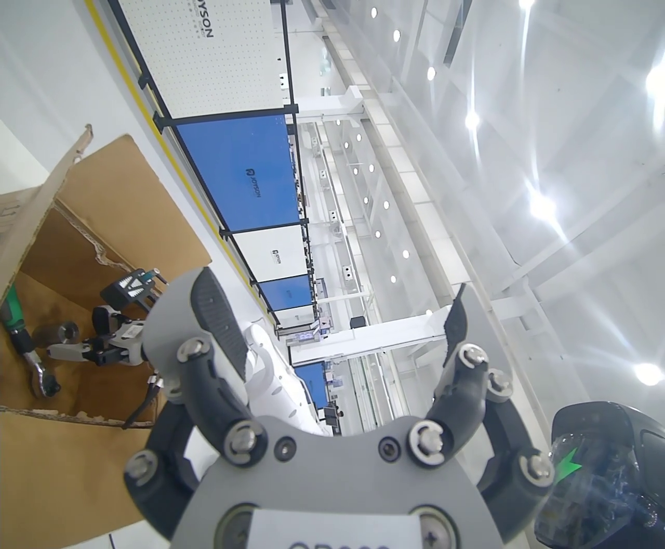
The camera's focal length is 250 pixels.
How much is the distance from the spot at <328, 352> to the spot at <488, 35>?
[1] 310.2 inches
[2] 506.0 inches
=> 1
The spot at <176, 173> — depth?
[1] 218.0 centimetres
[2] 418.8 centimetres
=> 1
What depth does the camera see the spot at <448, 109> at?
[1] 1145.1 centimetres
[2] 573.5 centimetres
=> 2
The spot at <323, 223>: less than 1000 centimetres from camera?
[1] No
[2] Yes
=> 2
